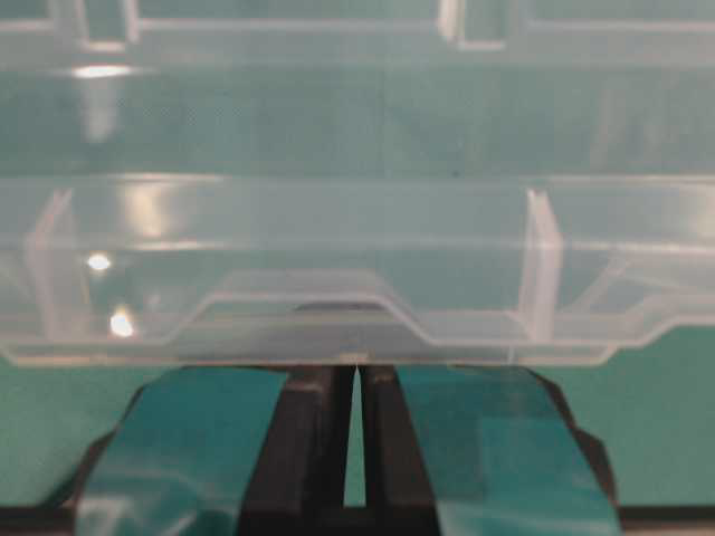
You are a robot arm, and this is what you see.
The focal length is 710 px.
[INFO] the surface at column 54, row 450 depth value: 35 cm
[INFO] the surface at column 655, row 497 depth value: 34 cm
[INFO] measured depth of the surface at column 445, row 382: 9 cm
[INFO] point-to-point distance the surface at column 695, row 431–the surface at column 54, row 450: 30 cm
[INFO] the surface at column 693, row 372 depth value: 31 cm
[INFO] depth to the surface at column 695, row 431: 32 cm
